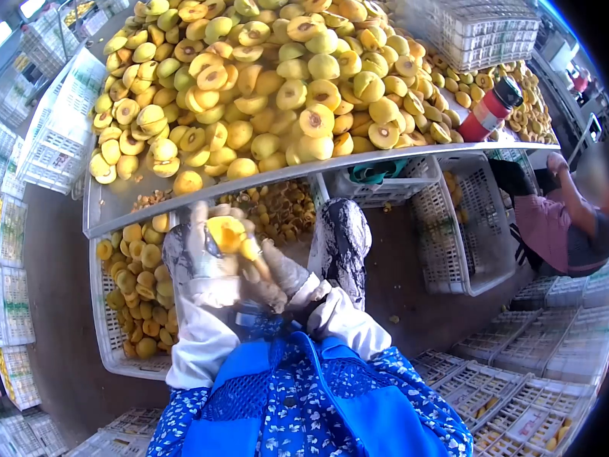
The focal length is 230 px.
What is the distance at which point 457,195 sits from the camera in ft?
2.995

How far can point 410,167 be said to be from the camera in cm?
83.3

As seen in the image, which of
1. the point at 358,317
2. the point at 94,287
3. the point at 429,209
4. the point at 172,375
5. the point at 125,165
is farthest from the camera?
the point at 429,209

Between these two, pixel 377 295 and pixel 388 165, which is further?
pixel 377 295

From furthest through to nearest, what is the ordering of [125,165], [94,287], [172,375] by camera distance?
[94,287]
[125,165]
[172,375]

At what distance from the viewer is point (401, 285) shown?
0.840 meters

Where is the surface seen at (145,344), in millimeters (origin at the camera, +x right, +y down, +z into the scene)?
(-519, 387, 573)

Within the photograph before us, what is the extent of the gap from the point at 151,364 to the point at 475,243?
1382 millimetres

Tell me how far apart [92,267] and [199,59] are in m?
0.691

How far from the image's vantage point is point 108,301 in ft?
1.800

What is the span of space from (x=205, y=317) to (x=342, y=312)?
0.690ft

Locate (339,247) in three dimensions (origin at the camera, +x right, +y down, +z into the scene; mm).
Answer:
(65, 35, 431)

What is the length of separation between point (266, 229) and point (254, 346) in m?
0.438

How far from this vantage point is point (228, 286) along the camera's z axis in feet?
1.024

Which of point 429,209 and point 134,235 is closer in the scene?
point 134,235

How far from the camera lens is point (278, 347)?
0.287 meters

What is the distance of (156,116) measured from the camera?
411mm

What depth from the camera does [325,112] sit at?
0.393 meters

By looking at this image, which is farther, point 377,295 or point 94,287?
point 377,295

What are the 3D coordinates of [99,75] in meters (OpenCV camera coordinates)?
(-0.779, -0.629, 0.494)

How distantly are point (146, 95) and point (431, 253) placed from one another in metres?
1.100

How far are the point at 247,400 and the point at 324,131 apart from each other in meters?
0.436

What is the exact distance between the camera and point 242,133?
44.3cm
